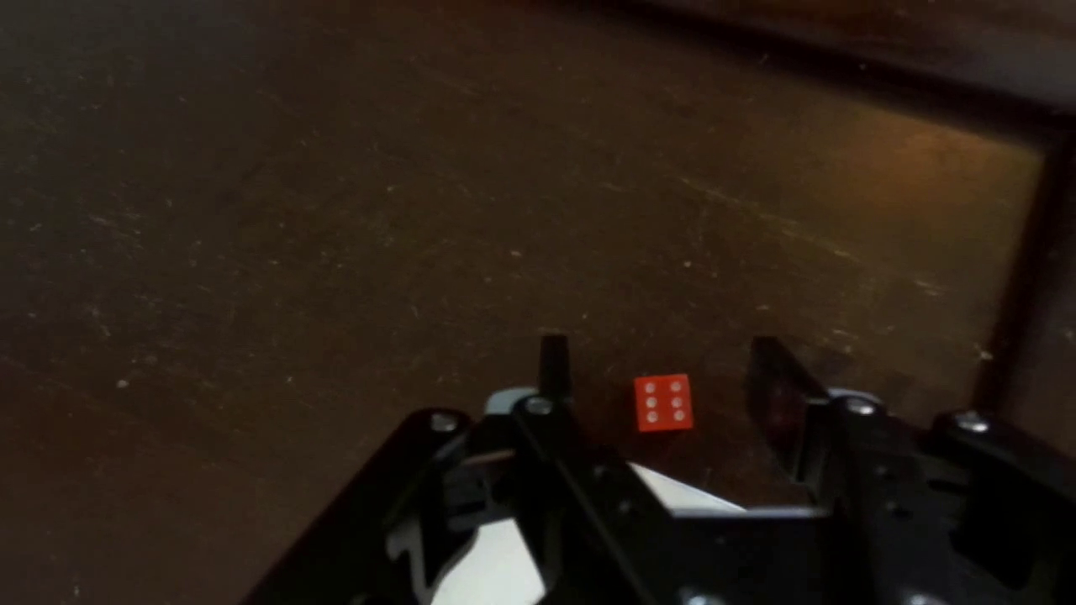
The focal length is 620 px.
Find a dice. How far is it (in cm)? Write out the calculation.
Position in the image: (662, 391)
Edges: (635, 405), (690, 401)
Apparent size = sqrt((690 - 635)^2 + (405 - 401)^2) = 55 px
Real size ≈ 1.5 cm
Depth = focal length * real size / apparent size = 620 * 1.5 / 55 = 16.9 cm
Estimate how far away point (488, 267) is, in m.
0.200
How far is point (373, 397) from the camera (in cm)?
19.8
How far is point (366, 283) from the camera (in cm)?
20.5
